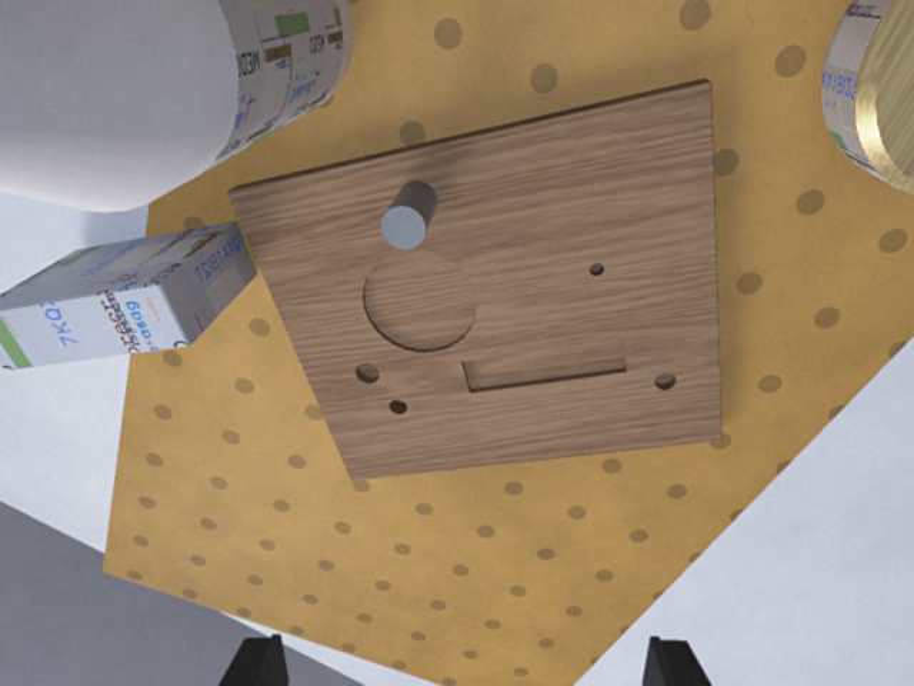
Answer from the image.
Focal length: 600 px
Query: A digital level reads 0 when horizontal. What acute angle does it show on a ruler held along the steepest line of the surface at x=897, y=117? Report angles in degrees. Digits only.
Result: 0
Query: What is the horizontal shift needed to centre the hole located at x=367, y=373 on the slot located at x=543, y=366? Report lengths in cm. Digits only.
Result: 8.4
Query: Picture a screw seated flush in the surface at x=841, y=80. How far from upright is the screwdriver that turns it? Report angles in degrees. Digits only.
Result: 90
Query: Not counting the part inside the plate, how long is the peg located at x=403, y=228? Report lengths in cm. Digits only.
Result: 3.2
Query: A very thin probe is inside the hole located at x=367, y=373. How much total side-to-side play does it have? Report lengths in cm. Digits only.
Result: 1.2
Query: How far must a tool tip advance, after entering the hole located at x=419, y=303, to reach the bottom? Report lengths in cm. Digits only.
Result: 0.3
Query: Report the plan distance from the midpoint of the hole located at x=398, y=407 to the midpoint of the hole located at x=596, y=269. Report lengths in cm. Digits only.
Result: 11.8
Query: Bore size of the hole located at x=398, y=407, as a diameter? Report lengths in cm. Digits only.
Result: 0.9
